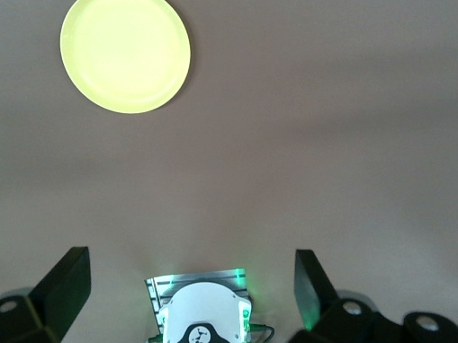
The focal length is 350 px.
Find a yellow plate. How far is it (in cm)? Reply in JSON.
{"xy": [125, 47], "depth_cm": 50.5}
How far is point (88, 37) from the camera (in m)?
0.497
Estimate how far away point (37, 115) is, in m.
0.547
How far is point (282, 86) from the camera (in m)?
0.537
